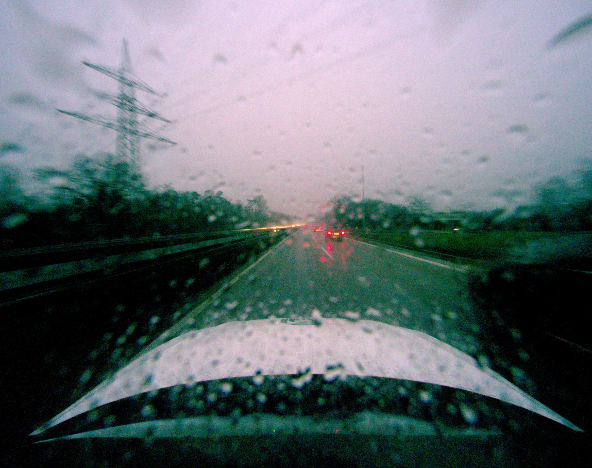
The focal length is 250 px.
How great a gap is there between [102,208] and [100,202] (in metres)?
1.23

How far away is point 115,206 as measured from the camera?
47.2m

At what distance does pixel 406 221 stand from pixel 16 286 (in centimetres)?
1492

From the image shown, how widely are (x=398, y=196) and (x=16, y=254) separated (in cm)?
1471

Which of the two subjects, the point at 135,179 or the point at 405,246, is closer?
the point at 405,246

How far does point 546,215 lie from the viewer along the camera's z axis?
124 feet

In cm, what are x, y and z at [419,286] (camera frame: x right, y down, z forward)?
(307, 128, 613)

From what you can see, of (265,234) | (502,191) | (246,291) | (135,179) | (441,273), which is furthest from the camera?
(135,179)

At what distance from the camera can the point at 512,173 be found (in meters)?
12.0

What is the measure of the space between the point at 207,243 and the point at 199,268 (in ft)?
4.69

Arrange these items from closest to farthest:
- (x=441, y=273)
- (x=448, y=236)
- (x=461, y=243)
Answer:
(x=441, y=273)
(x=461, y=243)
(x=448, y=236)

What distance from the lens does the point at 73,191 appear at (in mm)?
44763

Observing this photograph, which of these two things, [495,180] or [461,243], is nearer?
[495,180]

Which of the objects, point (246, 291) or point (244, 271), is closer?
point (246, 291)

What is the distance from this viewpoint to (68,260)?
367 cm

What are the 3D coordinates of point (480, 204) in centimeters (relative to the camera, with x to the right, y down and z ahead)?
(979, -156, 1292)

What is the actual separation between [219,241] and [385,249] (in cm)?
1001

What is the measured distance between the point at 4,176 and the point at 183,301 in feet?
223

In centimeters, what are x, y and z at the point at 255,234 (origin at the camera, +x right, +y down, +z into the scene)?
(-315, 3, 1917)

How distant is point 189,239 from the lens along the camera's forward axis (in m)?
7.59

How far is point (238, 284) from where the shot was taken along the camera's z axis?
644 centimetres

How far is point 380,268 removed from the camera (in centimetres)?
882

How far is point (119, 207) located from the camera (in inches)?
1757
